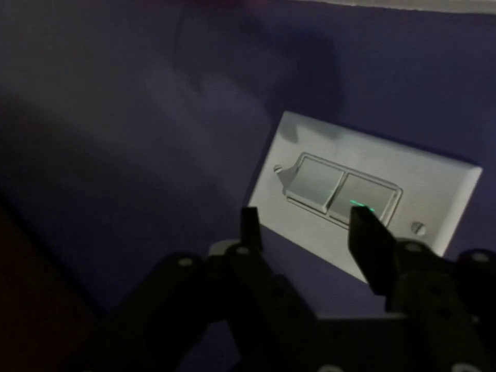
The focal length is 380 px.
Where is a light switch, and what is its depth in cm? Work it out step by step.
Location: (310, 189)
Endpoints: (304, 204), (323, 163)
Size in the image = √((323 - 304)² + (204 - 163)²) = 45 px
Actual size ≈ 2.8 cm
Distance = focal length · actual size / size in the image = 380 · 2.8 / 45 = 23.6 cm
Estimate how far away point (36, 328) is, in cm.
31.8
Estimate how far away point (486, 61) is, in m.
0.19
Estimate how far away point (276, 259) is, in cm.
25.6
